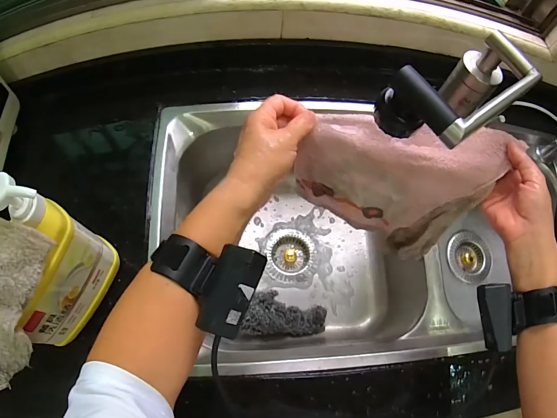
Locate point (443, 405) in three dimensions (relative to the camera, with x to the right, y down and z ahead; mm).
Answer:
(221, 256, 405)

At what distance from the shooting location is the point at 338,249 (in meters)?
0.694

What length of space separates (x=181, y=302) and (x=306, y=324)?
0.384 m

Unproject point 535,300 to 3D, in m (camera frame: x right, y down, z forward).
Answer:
(0.247, 0.077, 0.284)

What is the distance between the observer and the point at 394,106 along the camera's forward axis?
31.0 centimetres

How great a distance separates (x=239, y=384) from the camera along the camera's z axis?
41.3 centimetres

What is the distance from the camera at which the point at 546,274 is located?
0.954 feet

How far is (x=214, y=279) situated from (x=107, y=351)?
0.102 metres

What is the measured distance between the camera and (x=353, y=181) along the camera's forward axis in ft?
1.410

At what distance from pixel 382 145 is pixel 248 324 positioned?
372 millimetres

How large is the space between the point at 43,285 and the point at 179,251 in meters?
0.146

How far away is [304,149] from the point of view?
1.306 ft

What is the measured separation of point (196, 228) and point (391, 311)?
1.384 ft

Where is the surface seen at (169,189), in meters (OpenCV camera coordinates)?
(-0.155, -0.031, 0.516)

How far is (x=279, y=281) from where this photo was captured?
0.661 m

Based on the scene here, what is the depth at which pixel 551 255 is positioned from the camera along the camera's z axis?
0.294 meters

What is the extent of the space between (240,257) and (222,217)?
46 mm

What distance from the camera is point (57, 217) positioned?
29.7 cm
